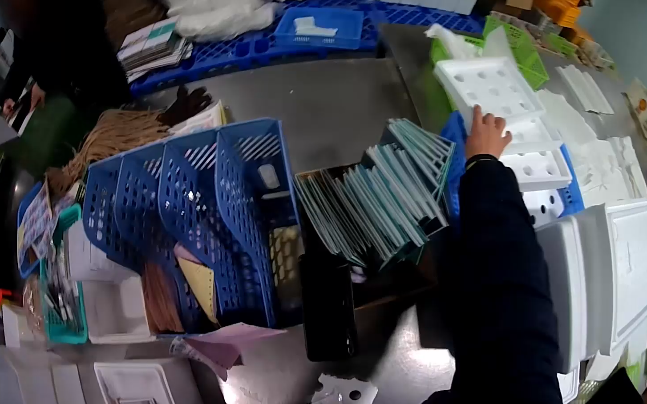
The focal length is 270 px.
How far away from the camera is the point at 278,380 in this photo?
47.6 centimetres

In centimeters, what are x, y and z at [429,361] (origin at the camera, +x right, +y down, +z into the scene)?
(22.0, 34.3, 47.7)

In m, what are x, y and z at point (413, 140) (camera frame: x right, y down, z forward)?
(0.127, -0.087, 0.368)

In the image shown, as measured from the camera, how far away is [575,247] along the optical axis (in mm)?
252

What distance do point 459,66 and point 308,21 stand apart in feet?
5.082

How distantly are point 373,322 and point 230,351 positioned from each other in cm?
30.7

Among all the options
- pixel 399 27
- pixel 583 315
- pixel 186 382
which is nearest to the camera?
pixel 583 315

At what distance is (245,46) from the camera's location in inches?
67.10

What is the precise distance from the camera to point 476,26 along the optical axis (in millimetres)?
1736

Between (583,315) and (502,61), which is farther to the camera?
(502,61)

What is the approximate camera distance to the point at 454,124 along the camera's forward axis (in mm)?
548

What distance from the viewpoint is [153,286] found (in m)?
0.407

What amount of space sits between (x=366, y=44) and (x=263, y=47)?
73.9 cm

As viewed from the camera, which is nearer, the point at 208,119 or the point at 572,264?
the point at 572,264

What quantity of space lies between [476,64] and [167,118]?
2.803 feet

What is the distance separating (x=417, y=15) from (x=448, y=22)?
0.914 feet

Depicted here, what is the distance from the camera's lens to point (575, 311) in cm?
22.5

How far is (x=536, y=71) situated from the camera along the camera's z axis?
2.232ft

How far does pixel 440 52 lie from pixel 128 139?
38.56 inches

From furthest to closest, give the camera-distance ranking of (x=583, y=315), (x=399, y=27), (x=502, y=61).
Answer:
(x=399, y=27) > (x=502, y=61) > (x=583, y=315)

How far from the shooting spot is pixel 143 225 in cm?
35.5

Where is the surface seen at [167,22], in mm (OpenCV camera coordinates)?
(-1292, -1437, 1580)
